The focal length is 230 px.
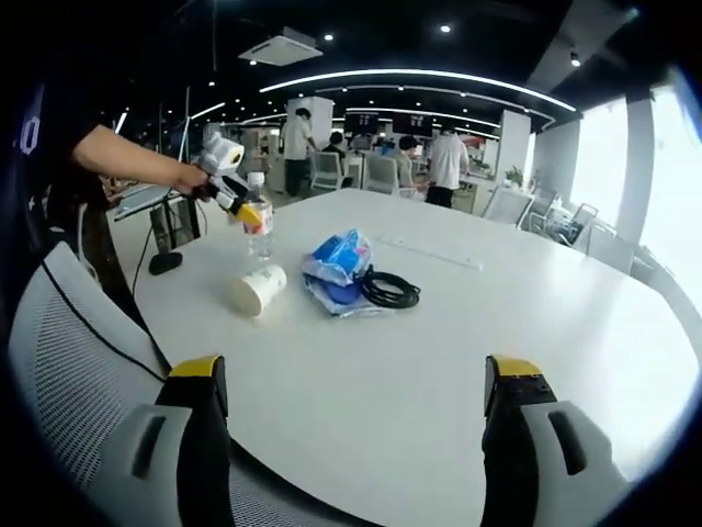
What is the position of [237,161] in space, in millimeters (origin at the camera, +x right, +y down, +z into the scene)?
(-221, -185, 372)

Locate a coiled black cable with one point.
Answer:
(391,291)

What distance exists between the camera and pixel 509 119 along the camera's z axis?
365.4cm

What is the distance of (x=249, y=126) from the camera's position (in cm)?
455.1

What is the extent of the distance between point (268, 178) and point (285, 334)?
15.272 feet

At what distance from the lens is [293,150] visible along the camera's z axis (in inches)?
130.49

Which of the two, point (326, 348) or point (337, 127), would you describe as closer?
point (326, 348)

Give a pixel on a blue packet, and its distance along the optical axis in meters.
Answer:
[339,261], 0.431 meters

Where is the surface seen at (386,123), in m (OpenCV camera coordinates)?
(0.497, -2.099, 3.127)

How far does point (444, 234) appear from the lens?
73.2 cm

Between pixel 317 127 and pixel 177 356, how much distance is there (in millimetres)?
5226

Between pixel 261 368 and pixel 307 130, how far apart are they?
3.81m

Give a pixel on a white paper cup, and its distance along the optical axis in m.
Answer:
[260, 289], 0.327 m

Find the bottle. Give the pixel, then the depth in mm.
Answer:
(260, 231), 403 mm

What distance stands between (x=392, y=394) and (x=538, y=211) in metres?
2.79

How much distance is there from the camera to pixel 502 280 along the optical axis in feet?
1.62

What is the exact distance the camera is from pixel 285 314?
0.35 m

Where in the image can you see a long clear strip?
(430,254)

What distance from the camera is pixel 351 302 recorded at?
0.39 meters

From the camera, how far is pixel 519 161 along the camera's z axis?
3.89 m

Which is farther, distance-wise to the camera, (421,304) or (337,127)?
(337,127)

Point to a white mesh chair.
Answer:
[65,352]

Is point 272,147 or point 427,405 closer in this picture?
point 427,405
